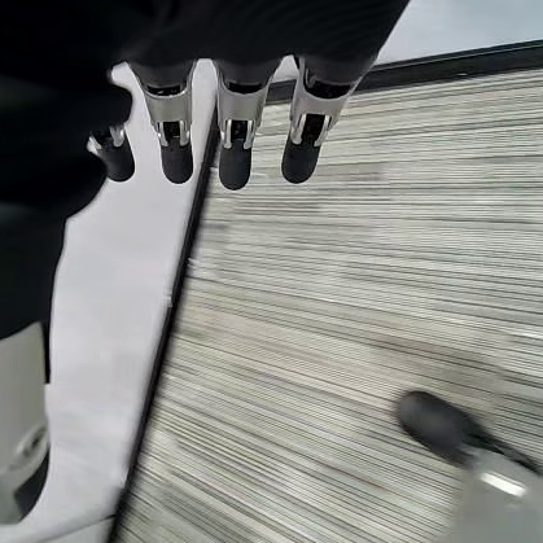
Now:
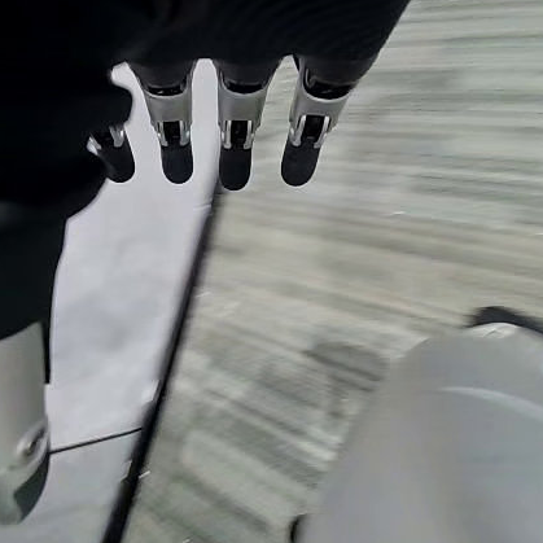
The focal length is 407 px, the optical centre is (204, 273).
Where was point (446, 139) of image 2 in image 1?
[369, 230]
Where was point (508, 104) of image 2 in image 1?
[422, 196]
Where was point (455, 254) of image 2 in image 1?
[383, 341]
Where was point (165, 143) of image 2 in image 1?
on the gripper
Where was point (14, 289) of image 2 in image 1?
on the gripper
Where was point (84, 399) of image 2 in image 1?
[50, 491]
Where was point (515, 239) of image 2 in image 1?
[435, 327]
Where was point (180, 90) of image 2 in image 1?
on the gripper
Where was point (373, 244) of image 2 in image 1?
[311, 329]
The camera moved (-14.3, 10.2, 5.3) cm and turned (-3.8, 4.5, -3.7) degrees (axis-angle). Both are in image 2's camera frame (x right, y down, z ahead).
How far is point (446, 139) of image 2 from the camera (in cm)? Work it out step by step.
In image 1: (369, 230)
Lens distortion: small
With the camera's turn undone = (369, 230) rotated by (3.8, -4.5, 3.7) degrees = (337, 214)
Parallax in x = 337 - 446 = -109 px
Pixels from centre = 337 - 204 = 133 px
Depth = (focal length * move right - pixels from centre * move ahead) / parallax = (407 * (-14.3) - 133 * 5.3) / (-109) = (-5820.1 - 704.9) / (-109) = -6525 / (-109) = 59.9 cm
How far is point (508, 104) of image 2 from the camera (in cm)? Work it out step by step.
In image 1: (422, 196)
Lens distortion: small
With the camera's turn undone = (422, 196) rotated by (3.8, -4.5, 3.7) degrees = (390, 184)
Parallax in x = 390 - 508 = -118 px
Pixels from centre = 390 - 204 = 186 px
Depth = (focal length * move right - pixels from centre * move ahead) / parallax = (407 * (-14.3) - 186 * 5.3) / (-118) = (-5820.1 - 985.8) / (-118) = -6805.9 / (-118) = 57.7 cm
